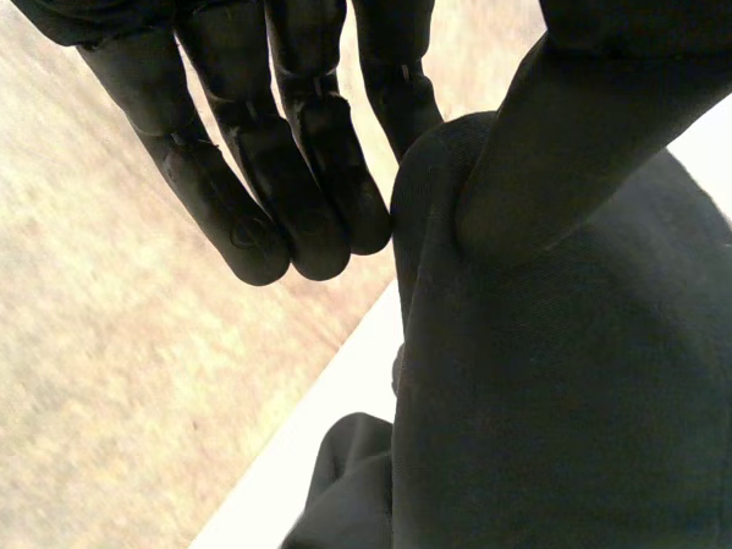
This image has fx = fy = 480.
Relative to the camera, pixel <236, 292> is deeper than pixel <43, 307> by 104 millimeters.
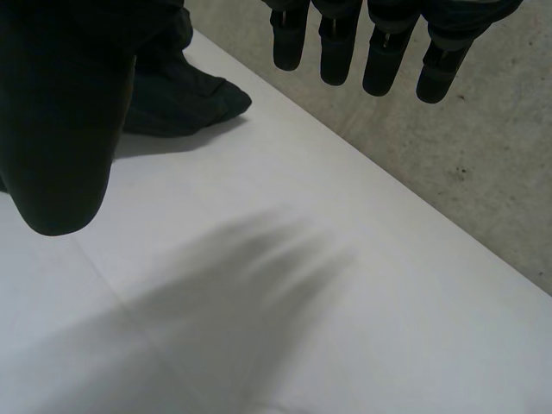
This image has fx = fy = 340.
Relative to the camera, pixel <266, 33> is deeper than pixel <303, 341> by 403 millimeters.
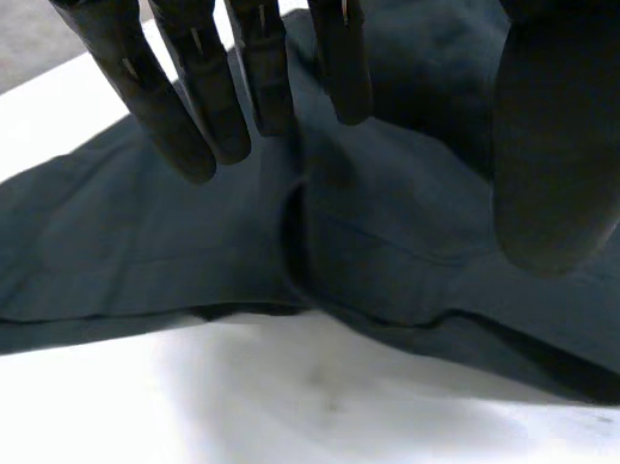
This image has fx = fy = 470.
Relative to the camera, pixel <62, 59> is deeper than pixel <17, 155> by 168 millimeters.
